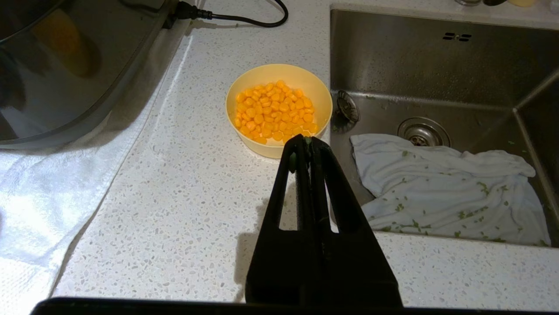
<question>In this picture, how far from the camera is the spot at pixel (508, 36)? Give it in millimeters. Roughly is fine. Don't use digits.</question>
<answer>five hundred seventeen millimetres</answer>
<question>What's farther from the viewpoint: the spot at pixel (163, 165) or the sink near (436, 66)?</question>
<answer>the sink near (436, 66)</answer>
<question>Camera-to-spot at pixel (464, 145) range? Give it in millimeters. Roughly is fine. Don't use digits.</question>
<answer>six hundred twelve millimetres</answer>
